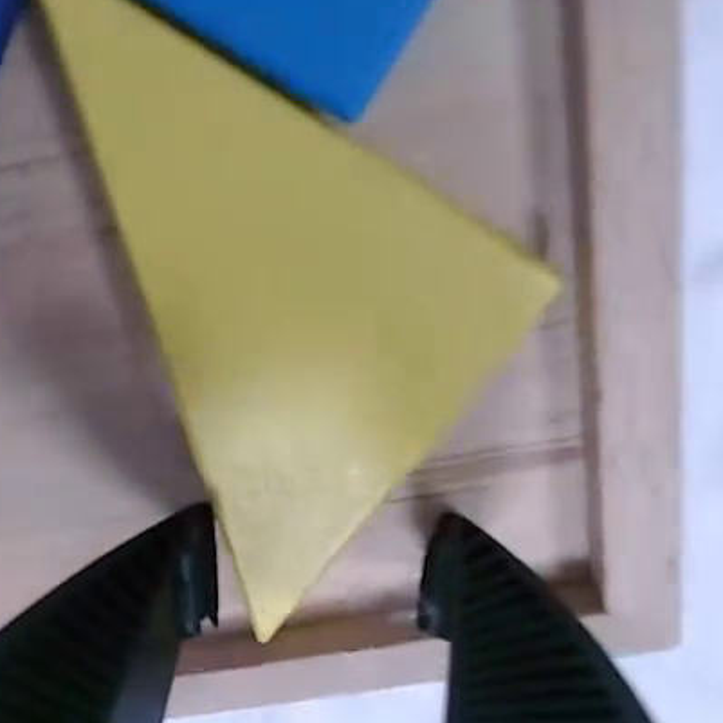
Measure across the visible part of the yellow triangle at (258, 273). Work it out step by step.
Real size ≈ 4.0 cm
Edge pixels: (149, 310), (455, 207)
Size in the image = sqrt((455 - 149)^2 + (310 - 207)^2) = 323 px
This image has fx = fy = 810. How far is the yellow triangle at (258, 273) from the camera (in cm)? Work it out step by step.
Depth = focal length * real size / size in the image = 810 * 4.0 / 323 = 10.0 cm
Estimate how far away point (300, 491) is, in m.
0.118
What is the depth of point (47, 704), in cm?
8.7
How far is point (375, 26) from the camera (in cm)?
8.8
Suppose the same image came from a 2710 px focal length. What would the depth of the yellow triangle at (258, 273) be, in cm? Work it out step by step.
Depth = focal length * real size / size in the image = 2710 * 4.0 / 323 = 33.6 cm
